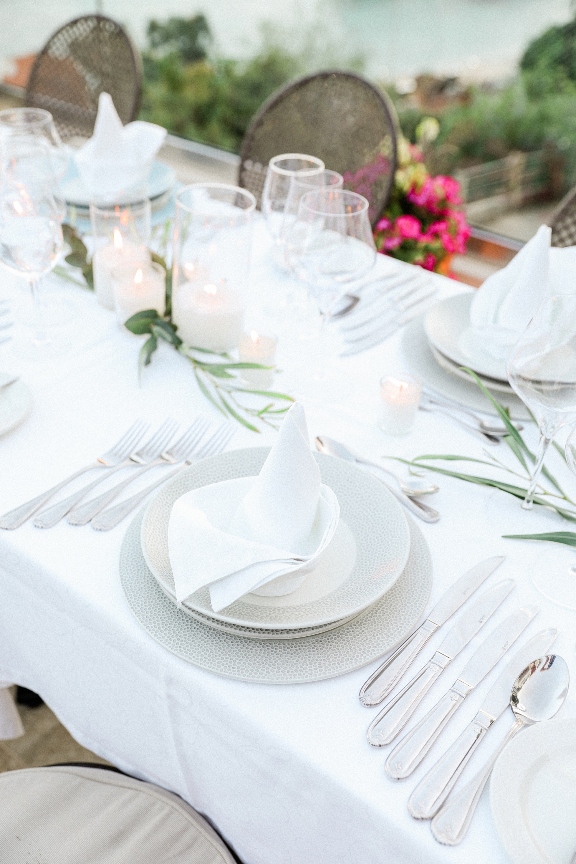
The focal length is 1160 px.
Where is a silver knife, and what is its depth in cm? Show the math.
Pixel: (473, 733)
Opposite edges: (414, 817), (551, 627)
Apparent size = sqrt((551 - 414)^2 + (817 - 627)^2) = 234 px
True size: about 19.8 cm
Distance = focal length * true size / apparent size = 1160 * 19.8 / 234 = 98.2 cm
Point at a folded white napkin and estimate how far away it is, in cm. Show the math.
Pixel: (255, 525)
Opposite edges: (177, 596), (317, 468)
Apparent size = sqrt((317 - 177)^2 + (596 - 468)^2) = 190 px
True size: about 17.7 cm
Distance = focal length * true size / apparent size = 1160 * 17.7 / 190 = 108.1 cm
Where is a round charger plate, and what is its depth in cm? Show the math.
Pixel: (278, 651)
Opposite edges: (136, 617), (413, 627)
Apparent size = sqrt((413 - 136)^2 + (627 - 617)^2) = 277 px
True size: about 25.4 cm
Distance = focal length * true size / apparent size = 1160 * 25.4 / 277 = 106.4 cm
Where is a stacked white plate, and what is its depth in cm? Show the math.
Pixel: (335, 575)
Opposite edges: (143, 548), (408, 556)
Apparent size = sqrt((408 - 143)^2 + (556 - 548)^2) = 265 px
True size: about 25.5 cm
Distance = focal length * true size / apparent size = 1160 * 25.5 / 265 = 111.6 cm
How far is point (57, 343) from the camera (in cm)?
153.5
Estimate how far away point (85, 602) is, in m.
1.11
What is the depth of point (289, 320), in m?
1.64
